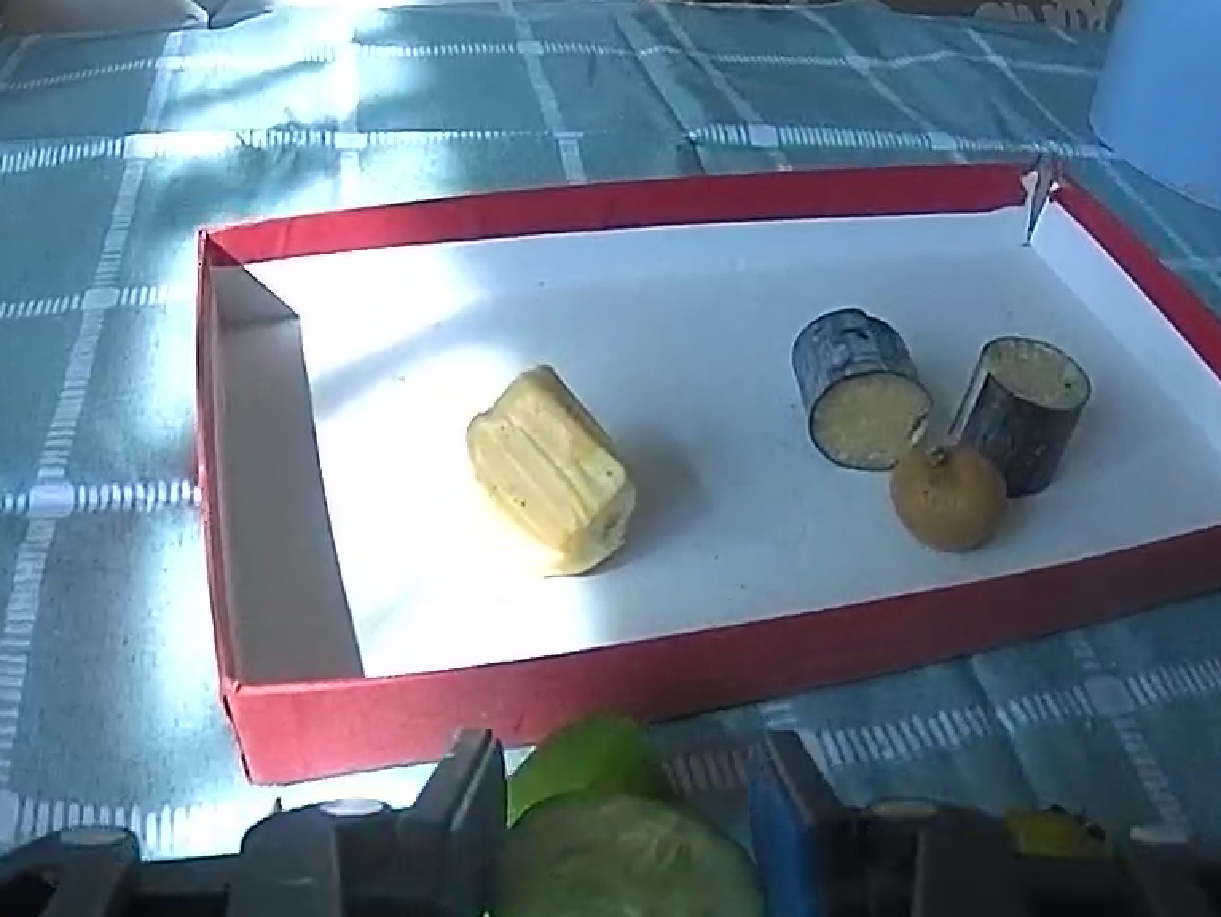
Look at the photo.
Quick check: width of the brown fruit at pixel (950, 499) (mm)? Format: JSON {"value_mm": 31}
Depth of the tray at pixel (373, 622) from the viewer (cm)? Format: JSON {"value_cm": 27.6}
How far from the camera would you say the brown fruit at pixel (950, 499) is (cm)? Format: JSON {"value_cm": 30.0}
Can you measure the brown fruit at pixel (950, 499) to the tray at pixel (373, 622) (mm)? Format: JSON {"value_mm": 148}
